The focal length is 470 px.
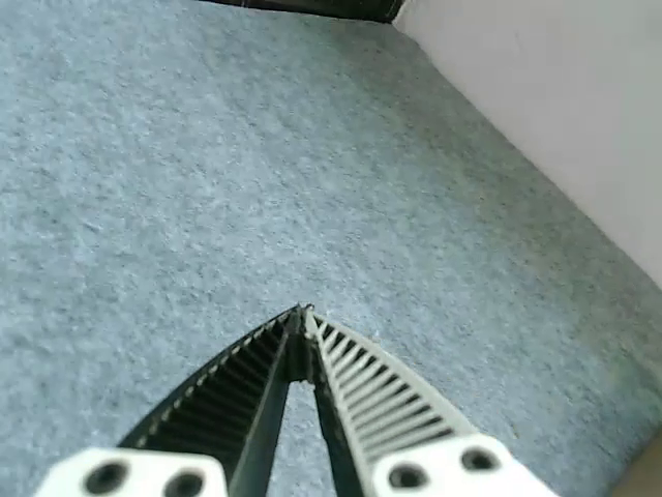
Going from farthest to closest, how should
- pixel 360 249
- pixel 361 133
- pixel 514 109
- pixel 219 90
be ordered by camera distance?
pixel 514 109 > pixel 361 133 > pixel 219 90 > pixel 360 249

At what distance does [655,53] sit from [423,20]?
0.249 meters

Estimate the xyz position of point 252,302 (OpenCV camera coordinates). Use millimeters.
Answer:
(-40, 27, 235)

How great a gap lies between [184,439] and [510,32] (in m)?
0.512

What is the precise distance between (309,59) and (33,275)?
12.39 inches

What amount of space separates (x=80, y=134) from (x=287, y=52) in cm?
22.0

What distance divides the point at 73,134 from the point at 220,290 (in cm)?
12.5

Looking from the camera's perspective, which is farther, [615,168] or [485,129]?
[485,129]

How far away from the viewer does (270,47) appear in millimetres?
415

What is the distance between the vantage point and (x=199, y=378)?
9.9cm

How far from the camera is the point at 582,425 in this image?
0.272m

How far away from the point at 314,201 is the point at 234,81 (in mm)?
128

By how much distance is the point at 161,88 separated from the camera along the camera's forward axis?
0.316 m

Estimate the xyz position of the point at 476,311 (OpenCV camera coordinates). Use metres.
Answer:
(0.093, 0.040, 0.300)

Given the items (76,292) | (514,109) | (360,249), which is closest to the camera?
(76,292)

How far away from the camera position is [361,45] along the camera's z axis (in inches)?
19.65

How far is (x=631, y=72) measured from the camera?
40.5 cm

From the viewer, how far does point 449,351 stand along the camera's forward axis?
0.268 metres

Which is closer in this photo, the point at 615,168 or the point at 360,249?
the point at 360,249

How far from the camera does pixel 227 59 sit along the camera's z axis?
0.373 metres

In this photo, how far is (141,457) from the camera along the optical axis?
0.075m

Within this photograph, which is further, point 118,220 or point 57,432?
point 118,220

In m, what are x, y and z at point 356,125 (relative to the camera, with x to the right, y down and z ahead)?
(0.021, -0.103, 0.388)
